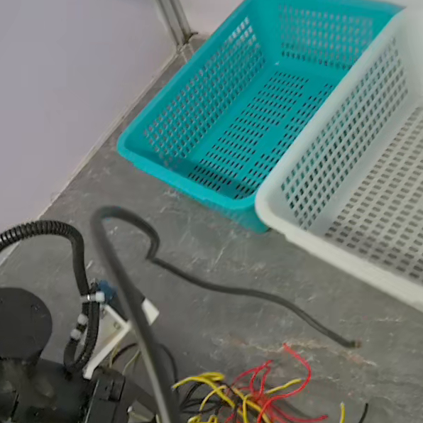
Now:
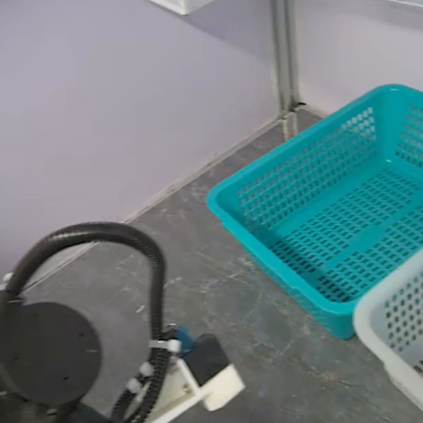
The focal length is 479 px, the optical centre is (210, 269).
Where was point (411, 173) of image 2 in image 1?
[298, 68]
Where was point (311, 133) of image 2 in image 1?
[197, 58]
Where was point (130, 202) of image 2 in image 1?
[57, 174]
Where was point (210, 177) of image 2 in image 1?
[124, 128]
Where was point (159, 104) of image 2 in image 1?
[55, 74]
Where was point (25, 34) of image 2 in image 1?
out of view
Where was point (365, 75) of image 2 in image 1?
out of view
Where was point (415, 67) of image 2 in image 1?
out of view
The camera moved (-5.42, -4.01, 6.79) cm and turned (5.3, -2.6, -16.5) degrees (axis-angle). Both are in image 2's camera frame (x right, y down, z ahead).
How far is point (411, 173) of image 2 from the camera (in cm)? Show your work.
In image 1: (298, 68)
Lens distortion: small, but non-square pixels can throw off triangulation
Depth: about 71.9 cm
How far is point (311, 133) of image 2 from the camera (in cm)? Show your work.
In image 1: (197, 58)
Lens distortion: small, but non-square pixels can throw off triangulation
Depth: about 67.1 cm
